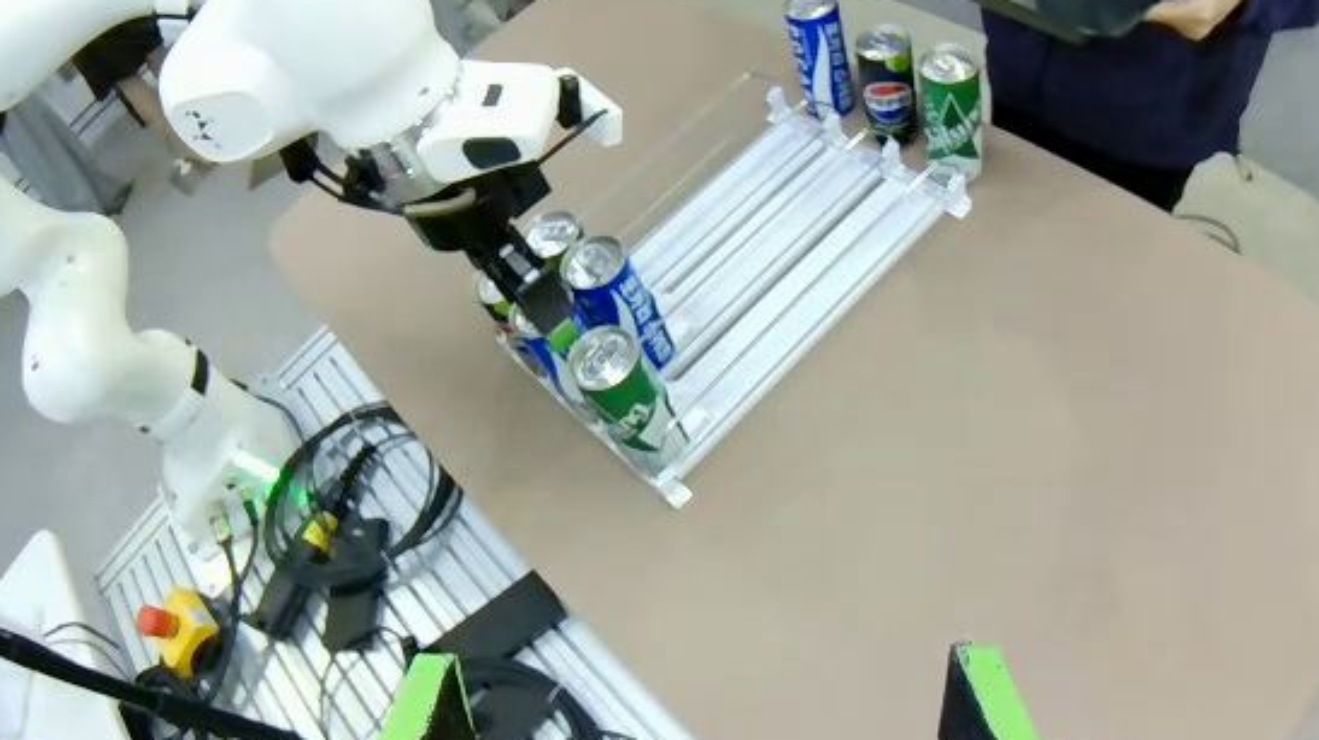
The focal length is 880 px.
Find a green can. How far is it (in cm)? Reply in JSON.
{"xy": [613, 377], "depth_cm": 59.2}
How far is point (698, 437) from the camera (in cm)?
70.7
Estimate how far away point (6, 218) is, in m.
0.617
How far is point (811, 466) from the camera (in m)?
0.679
